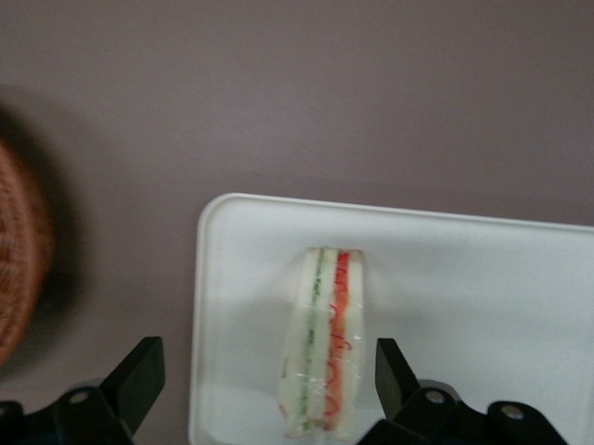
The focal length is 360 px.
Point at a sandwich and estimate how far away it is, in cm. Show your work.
Location: (325, 352)
Edge pixels: (286, 338), (364, 350)
Size in the image = √((364 − 286)² + (350 − 338)²) = 79 px
Physical size ≈ 6.0 cm
Distance from the camera = focal length × physical size ÷ size in the image = 360 × 6.0 ÷ 79 = 27.3 cm
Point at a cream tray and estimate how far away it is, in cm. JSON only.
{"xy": [483, 279], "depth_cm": 31.4}
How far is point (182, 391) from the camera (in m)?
0.348
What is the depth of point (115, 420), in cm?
8.9
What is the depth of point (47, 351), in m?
0.350
